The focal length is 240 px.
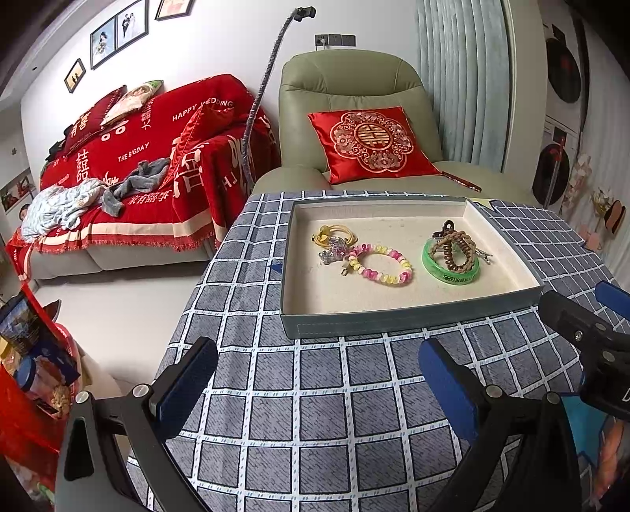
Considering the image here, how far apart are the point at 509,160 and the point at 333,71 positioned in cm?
90.9

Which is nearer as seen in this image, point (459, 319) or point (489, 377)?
point (489, 377)

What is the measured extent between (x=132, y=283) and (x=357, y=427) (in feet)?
4.779

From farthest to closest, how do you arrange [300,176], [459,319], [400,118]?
[400,118] > [300,176] > [459,319]

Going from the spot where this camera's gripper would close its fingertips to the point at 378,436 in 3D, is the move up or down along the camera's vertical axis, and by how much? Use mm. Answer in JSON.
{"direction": "down", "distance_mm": 85}

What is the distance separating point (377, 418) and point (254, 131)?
1.320 meters

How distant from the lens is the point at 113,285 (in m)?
1.098

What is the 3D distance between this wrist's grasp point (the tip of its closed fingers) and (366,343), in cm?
9.0

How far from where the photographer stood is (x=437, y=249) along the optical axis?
0.943ft

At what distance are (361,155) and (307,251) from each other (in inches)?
24.23

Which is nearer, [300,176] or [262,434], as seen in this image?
[262,434]

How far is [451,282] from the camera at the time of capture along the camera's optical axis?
0.241 metres

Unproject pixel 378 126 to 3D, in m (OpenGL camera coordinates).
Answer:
(0.231, 0.547, -0.794)

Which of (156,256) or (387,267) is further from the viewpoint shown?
(156,256)

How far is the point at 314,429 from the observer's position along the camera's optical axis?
0.149 metres

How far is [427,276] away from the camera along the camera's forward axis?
0.256 metres

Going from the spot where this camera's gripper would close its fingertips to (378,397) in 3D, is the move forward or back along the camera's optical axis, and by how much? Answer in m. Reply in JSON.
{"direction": "forward", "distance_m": 0.034}

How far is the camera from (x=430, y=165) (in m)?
0.791

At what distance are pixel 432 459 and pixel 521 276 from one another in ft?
0.791

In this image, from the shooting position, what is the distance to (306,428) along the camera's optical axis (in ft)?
0.494

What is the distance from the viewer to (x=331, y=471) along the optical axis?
0.123m

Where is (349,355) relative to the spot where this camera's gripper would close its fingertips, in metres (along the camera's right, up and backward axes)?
(0.027, -0.039, -0.065)

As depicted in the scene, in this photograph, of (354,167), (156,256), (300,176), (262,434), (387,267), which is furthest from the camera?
(156,256)

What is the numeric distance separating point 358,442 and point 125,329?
1.216 meters

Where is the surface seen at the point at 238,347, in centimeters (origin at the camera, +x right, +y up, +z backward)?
(-7.3, -7.2, -20.8)

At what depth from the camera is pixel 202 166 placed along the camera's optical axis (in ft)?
2.239

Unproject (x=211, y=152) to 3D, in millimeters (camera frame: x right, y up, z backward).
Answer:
(-348, 381, -674)
